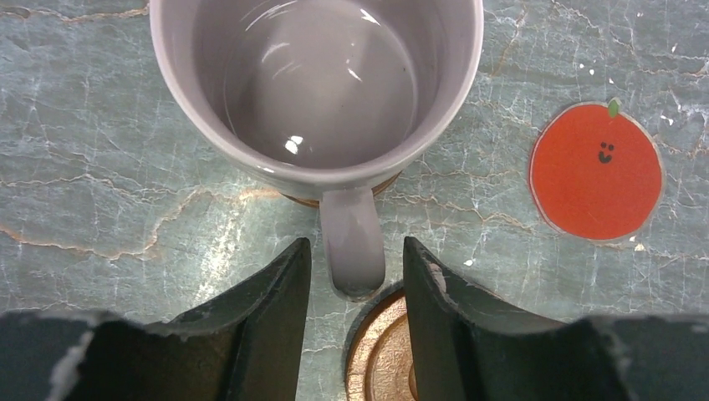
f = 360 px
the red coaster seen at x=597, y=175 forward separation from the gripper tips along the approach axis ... 2.6 in
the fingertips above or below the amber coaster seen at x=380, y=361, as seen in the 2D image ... above
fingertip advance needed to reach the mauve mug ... 2.9 in
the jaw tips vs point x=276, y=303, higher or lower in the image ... higher
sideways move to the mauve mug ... left by 0.7 in
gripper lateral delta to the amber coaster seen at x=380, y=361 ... right by 0.5 in
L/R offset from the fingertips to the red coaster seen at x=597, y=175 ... right by 5.6 in
